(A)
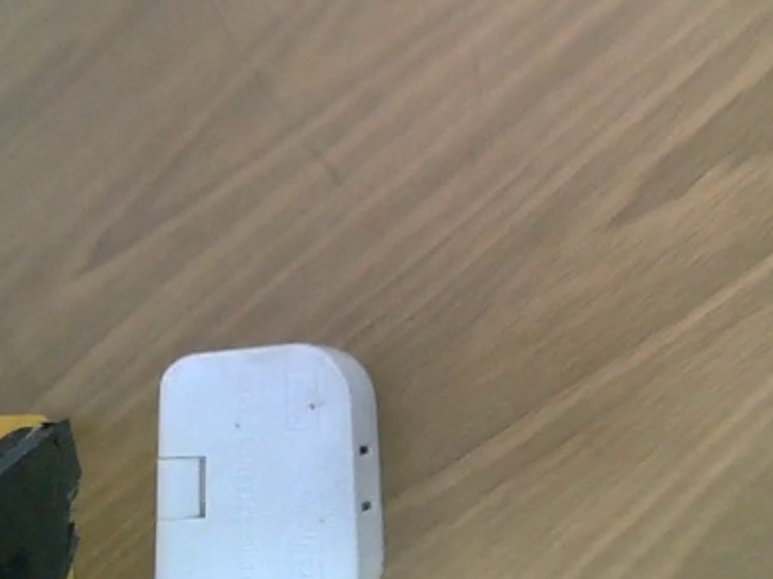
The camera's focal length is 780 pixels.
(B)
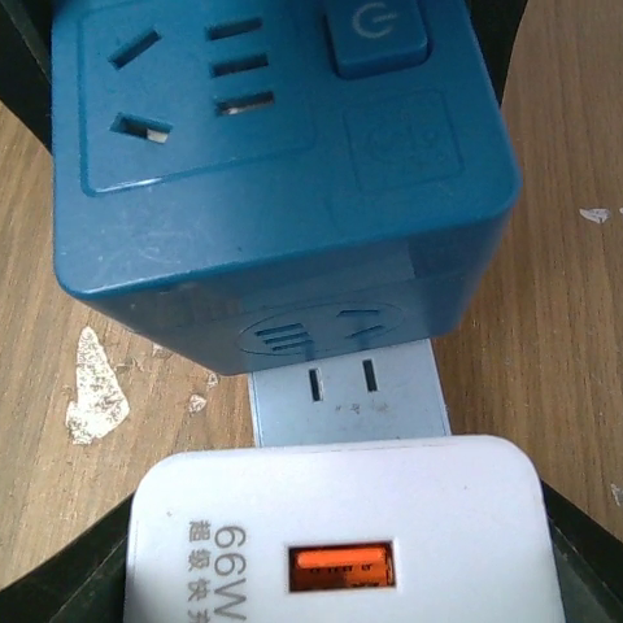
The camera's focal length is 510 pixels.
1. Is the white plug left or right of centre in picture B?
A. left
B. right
B
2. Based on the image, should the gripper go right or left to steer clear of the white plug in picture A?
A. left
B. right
B
